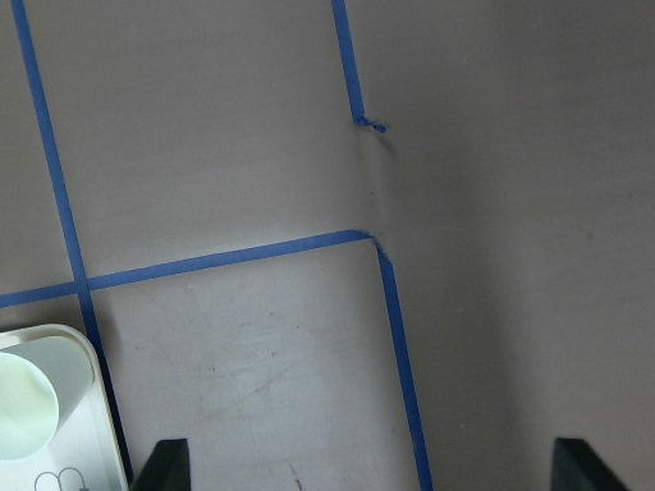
1. Measure the straight-line distance from the point at x=55, y=269 to the point at x=96, y=482.
A) 38 mm
B) 176 mm
C) 63 mm
D) 105 mm
B
2. How far back from the lens is the point at x=244, y=352?
A) 1742 mm
B) 900 mm
C) 465 mm
C
3. Depth estimate for the point at x=305, y=93, please.
A) 260 mm
B) 1238 mm
C) 736 mm
D) 438 mm
D
4. depth of the point at x=96, y=482
A) 293 mm
B) 480 mm
B
5. Is distance camera to the point at x=499, y=65 smaller than 900 mm?
A) No
B) Yes
B
6. what depth is the point at x=55, y=269 at
A) 897 mm
B) 459 mm
B
